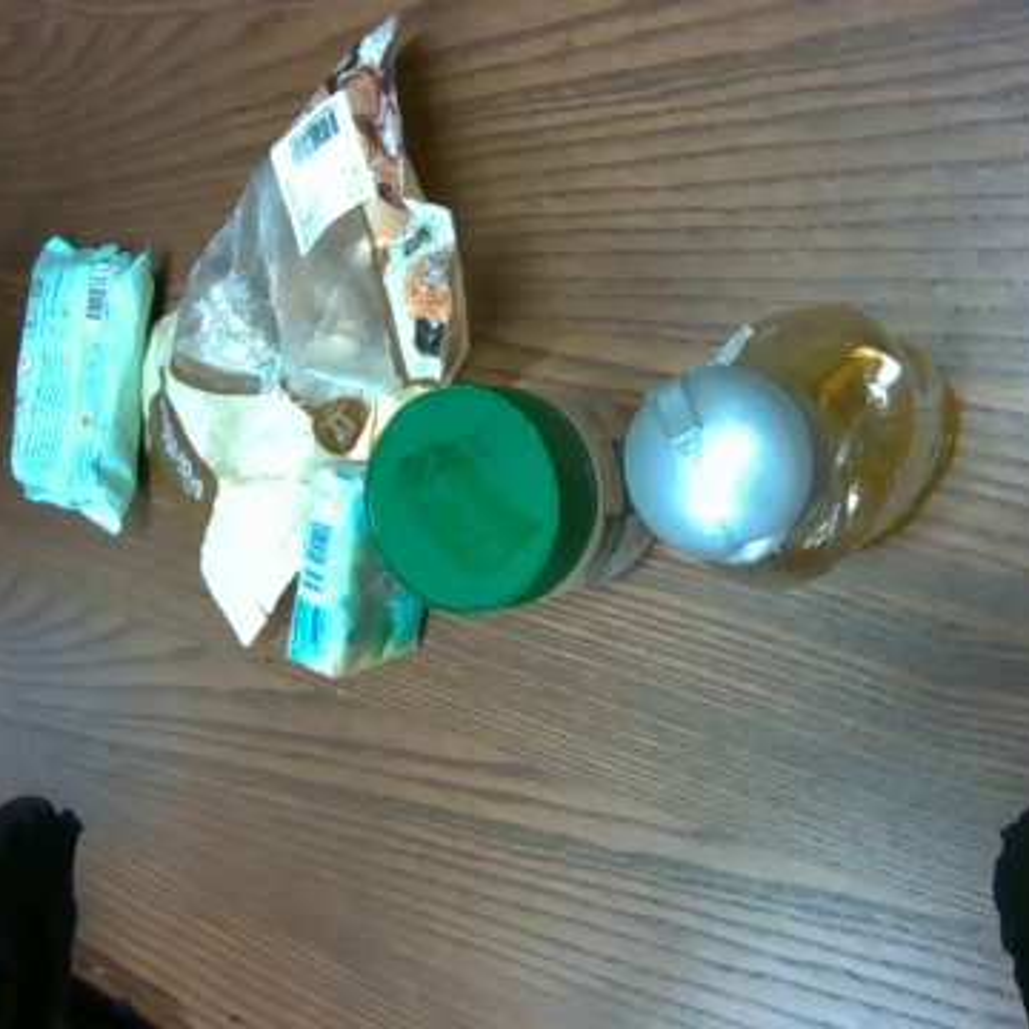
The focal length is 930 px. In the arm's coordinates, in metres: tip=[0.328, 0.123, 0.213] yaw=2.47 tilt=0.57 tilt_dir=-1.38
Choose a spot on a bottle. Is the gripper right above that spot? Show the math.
Bottle: pixel (504, 527)
Spot straight below the gripper: (865, 577)
Gap right in the image ≈ -0.085 m
Gap up in the image ≈ 0.019 m
Image right, in the arm's axes = (cos(yaw), sin(yaw)) = (cos(2.47), sin(2.47)) = (-0.783, 0.622)
Image up, in the arm's axes = (-sin(yaw), cos(yaw)) = (-0.622, -0.783)
Move = gap right * image right + gap up * image up = -0.085 * (-0.783, 0.622) + 0.019 * (-0.622, -0.783) = (0.055, -0.068) m
New position = tip + move = (0.328, 0.123) + (0.055, -0.068) = (0.383, 0.055) m
Distance to move = sqrt(0.055^2 + (-0.068)^2) = 0.087 m
Lined up (within 0.02 m)? 0.087 >= 0.02, so no
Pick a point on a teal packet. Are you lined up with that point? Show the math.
Teal packet: pixel (72, 458)
Spot straight below the gripper: (865, 577)
Gap right in the image ≈ -0.351 m
Gap up in the image ≈ 0.035 m
Image right, in the arm's axes = (cos(yaw), sin(yaw)) = (cos(2.47), sin(2.47)) = (-0.783, 0.622)
Image up, in the arm's axes = (-sin(yaw), cos(yaw)) = (-0.622, -0.783)
Move = gap right * image right + gap up * image up = -0.351 * (-0.783, 0.622) + 0.035 * (-0.622, -0.783) = (0.253, -0.246) m
New position = tip + move = (0.328, 0.123) + (0.253, -0.246) = (0.581, -0.123) m
Distance to move = sqrt(0.253^2 + (-0.246)^2) = 0.353 m
Lined up (within 0.02 m)? 0.353 >= 0.02, so no
